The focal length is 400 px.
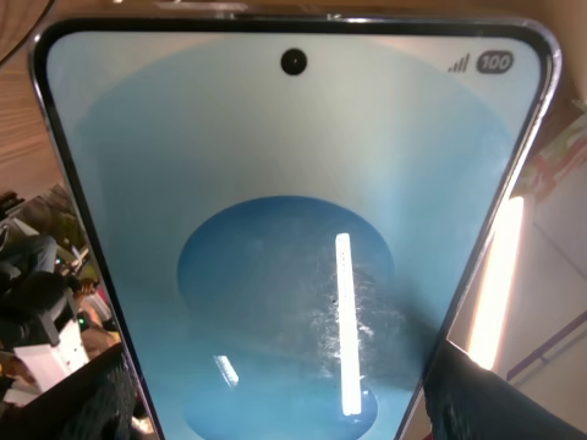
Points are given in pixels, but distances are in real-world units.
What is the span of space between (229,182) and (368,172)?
2.2 cm

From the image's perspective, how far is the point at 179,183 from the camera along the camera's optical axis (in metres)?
0.06

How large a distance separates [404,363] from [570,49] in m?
0.86

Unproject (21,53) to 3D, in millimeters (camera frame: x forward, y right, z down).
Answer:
(333, -238, -146)

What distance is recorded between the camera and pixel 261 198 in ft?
0.21

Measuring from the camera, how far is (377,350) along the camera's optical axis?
0.265 feet

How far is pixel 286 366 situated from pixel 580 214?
3.01 m

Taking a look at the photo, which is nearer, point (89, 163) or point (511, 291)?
point (89, 163)

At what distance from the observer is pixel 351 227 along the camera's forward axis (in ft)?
0.22

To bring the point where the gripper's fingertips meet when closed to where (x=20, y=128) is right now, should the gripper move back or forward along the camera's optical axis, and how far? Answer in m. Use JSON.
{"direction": "forward", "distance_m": 0.337}

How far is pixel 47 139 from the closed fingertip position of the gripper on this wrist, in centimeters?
56.3

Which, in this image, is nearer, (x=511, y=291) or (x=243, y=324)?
(x=243, y=324)

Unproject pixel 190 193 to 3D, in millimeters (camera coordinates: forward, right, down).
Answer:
(64, -17, -4)

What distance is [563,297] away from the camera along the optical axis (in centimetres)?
243.2

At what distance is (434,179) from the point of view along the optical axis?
6.4cm

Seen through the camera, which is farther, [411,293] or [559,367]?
[559,367]

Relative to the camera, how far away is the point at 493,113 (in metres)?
0.06

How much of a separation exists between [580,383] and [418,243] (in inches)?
104.12

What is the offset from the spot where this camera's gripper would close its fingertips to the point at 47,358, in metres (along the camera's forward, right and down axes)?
(0.357, -0.287, 0.130)

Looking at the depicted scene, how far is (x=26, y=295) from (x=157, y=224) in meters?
0.48

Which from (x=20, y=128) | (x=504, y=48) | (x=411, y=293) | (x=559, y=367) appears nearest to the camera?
(x=504, y=48)

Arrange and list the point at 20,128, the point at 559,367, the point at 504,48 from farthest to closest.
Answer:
the point at 559,367 > the point at 20,128 > the point at 504,48

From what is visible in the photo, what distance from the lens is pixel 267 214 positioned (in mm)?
66

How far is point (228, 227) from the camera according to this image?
67mm

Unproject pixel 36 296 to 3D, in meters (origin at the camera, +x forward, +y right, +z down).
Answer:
(0.447, -0.301, 0.089)

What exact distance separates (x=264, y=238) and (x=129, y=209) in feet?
0.08

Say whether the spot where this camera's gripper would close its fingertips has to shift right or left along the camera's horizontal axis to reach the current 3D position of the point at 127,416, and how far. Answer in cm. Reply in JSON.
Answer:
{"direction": "left", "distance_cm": 3.2}
